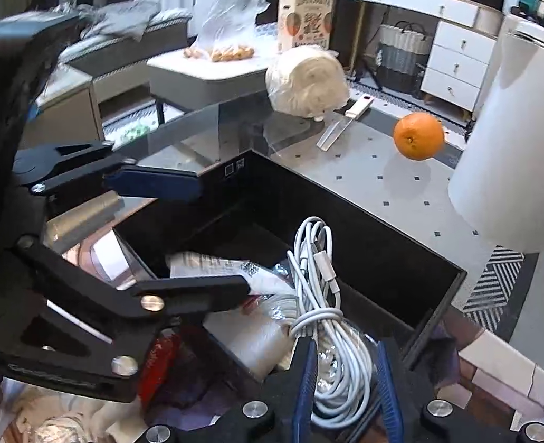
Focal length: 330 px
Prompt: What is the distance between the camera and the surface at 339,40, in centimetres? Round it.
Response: 202 centimetres from the camera.

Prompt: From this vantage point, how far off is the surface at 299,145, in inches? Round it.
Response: Maybe 16 inches.

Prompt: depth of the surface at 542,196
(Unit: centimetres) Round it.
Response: I'd say 23 centimetres.

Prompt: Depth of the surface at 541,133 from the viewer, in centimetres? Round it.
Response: Looks like 20 centimetres.

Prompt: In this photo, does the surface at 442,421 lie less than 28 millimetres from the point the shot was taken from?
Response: Nope

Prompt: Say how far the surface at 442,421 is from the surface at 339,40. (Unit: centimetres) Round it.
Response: Somewhere around 240 centimetres.

